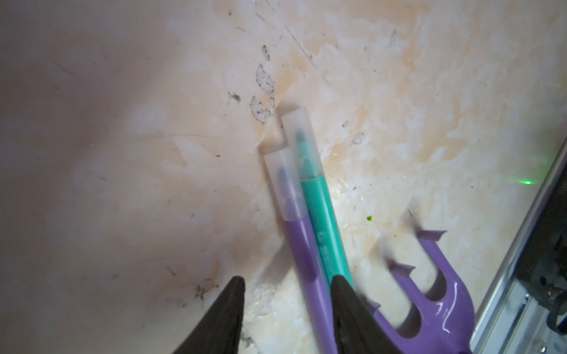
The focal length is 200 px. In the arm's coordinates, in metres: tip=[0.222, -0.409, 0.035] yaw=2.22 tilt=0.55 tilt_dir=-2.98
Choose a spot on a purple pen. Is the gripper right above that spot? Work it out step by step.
Purple pen: at (302, 245)
Going straight down, the gripper lands at: (276, 267)
Offset right in the image ≈ 0.012 m
Offset up in the image ≈ 0.015 m
Image right, in the arm's axes = (cos(yaw), sin(yaw)) = (cos(2.22), sin(2.22)) = (-0.605, 0.797)
Image up, in the arm's axes = (-sin(yaw), cos(yaw)) = (-0.797, -0.605)
Move = offset right × image right + offset up × image up = 0.012 × (-0.605, 0.797) + 0.015 × (-0.797, -0.605) = (-0.019, 0.000) m
Goal = tip + move = (0.222, -0.409) + (-0.019, 0.000) = (0.203, -0.409) m
Length of the move = √((-0.019)² + 0.000²) = 0.019 m
Lined up (within 0.02 m)? 0.019 < 0.02, so yes
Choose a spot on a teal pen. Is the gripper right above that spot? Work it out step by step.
Teal pen: at (325, 221)
Going straight down, the gripper lands at: (276, 267)
Offset right in the image ≈ 0.024 m
Offset up in the image ≈ 0.027 m
Image right, in the arm's axes = (cos(yaw), sin(yaw)) = (cos(2.22), sin(2.22)) = (-0.605, 0.797)
Image up, in the arm's axes = (-sin(yaw), cos(yaw)) = (-0.797, -0.605)
Move = offset right × image right + offset up × image up = 0.024 × (-0.605, 0.797) + 0.027 × (-0.797, -0.605) = (-0.036, 0.003) m
Goal = tip + move = (0.222, -0.409) + (-0.036, 0.003) = (0.186, -0.406) m
Length of the move = √((-0.036)² + 0.003²) = 0.036 m
Lined up (within 0.02 m)? 0.036 ≥ 0.02, so no
